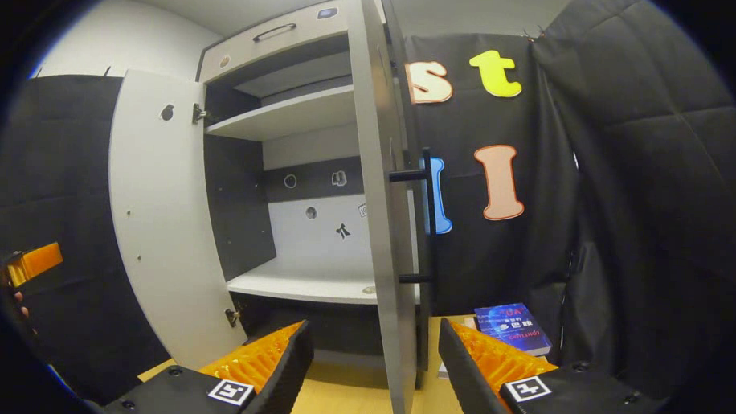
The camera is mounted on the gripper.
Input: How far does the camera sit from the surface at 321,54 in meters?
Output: 0.494 metres
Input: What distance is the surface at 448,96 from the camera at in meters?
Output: 0.884 metres
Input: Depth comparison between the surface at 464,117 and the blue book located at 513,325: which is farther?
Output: the surface at 464,117
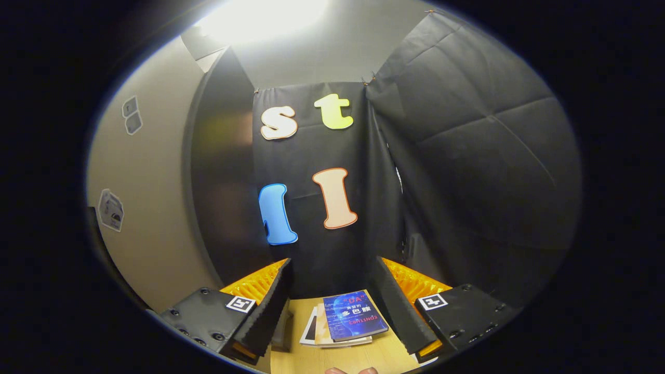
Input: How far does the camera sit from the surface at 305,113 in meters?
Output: 0.804 metres
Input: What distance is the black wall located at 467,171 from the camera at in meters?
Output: 0.356 metres
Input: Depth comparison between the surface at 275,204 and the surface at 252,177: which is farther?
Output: the surface at 275,204
